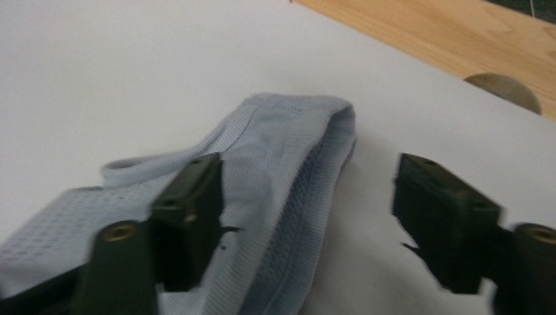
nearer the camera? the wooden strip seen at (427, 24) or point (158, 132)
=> point (158, 132)
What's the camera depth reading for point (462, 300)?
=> approximately 12.1 cm
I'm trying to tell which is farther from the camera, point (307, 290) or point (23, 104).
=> point (23, 104)
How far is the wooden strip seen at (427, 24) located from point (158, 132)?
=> approximately 20.8 cm
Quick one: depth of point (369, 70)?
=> approximately 18.2 cm
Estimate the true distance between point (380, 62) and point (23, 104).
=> approximately 23.9 cm
